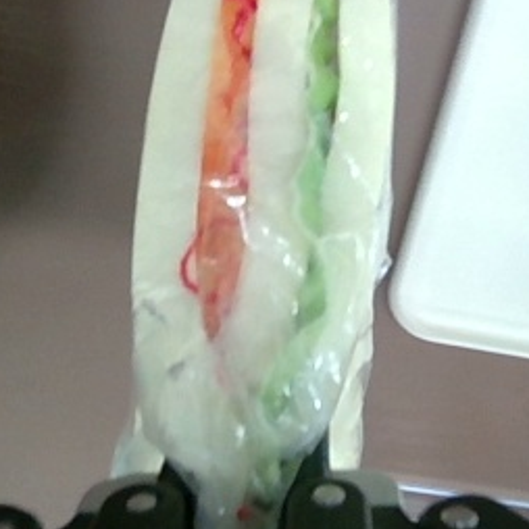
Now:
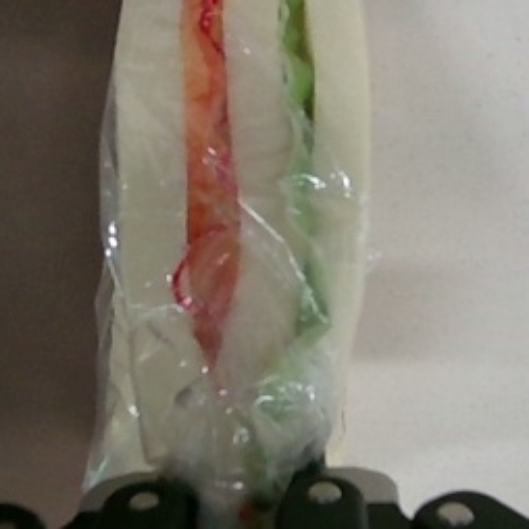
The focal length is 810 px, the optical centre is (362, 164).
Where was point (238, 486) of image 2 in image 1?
moved
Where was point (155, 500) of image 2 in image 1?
on the gripper
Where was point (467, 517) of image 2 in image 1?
on the gripper
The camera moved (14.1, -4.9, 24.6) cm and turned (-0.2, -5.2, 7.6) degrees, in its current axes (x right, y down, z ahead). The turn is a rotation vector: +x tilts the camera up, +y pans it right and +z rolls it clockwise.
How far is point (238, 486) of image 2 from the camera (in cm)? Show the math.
Same point in image 1: it moved, so can't triangulate
Estimated depth ≈ 12.8 cm
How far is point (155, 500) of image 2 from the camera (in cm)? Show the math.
Same point in image 1: it moves with the camera, so can't triangulate
Estimated depth ≈ 11.4 cm
